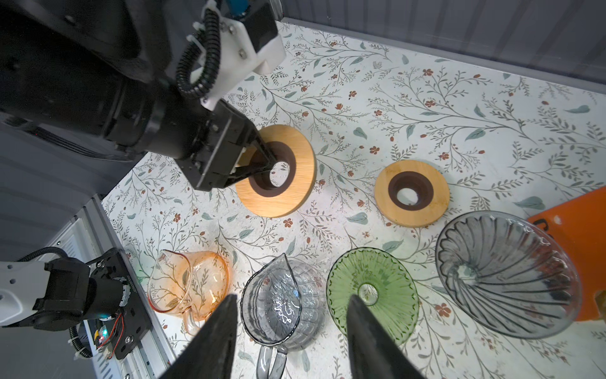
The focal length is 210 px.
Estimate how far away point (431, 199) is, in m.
0.303
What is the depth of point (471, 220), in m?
0.240
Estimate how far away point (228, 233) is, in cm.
41.0
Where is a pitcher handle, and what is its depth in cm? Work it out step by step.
Location: (264, 361)
Edges: (257, 362), (285, 364)
Span in the image = √((285 - 257)² + (364 - 362)²) = 28 px
Physical span ≈ 3.8 cm
Depth = focal length · physical span / span in the image = 210 · 3.8 / 28 = 28.5 cm
